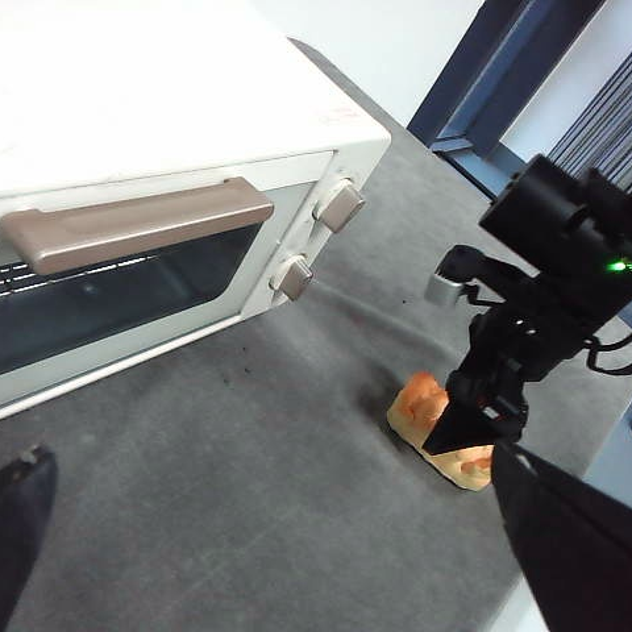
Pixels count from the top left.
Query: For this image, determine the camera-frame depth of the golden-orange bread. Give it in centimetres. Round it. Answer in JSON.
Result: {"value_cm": 50}
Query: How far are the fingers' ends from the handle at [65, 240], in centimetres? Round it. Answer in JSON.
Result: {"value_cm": 15}
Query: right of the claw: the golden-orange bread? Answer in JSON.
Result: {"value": true}
